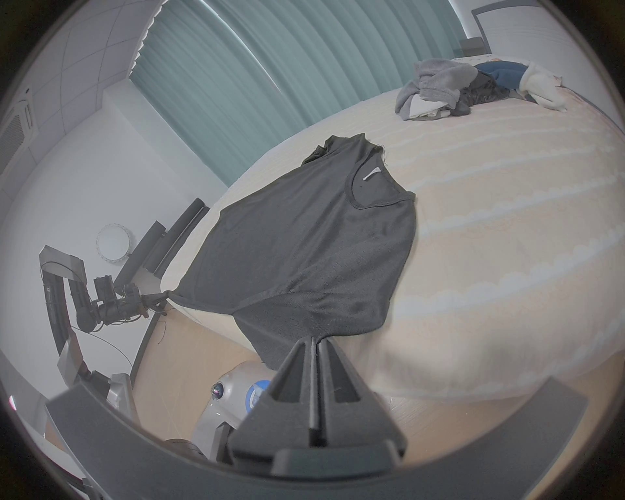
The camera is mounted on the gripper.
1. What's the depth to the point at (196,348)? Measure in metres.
0.92
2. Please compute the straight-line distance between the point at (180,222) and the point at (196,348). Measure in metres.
1.72
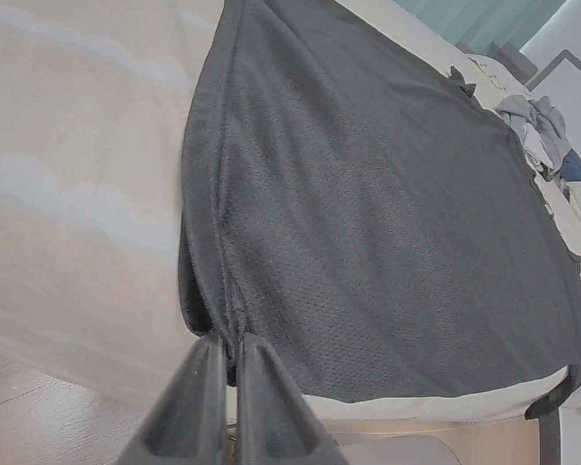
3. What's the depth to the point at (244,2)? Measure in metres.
0.20
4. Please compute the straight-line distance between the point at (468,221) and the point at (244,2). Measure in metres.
0.26
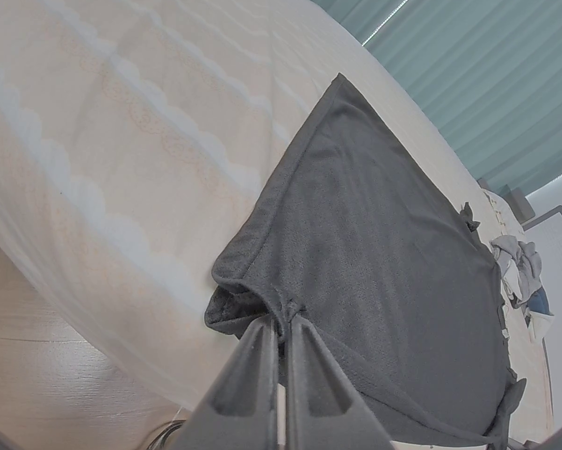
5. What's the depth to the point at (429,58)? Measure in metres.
1.16
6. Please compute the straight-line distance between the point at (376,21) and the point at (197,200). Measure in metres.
1.73
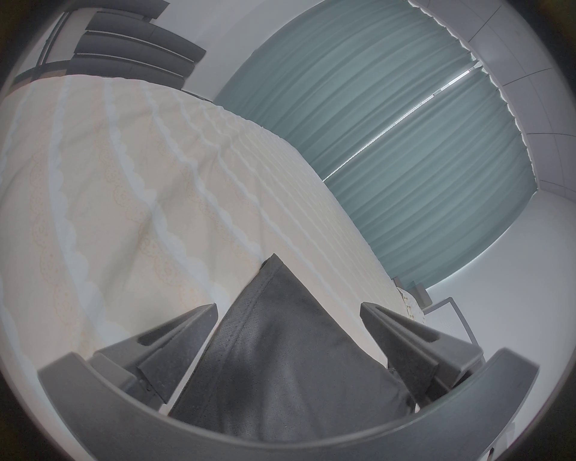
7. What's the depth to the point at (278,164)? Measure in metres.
0.50
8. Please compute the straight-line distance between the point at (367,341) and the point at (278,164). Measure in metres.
0.55
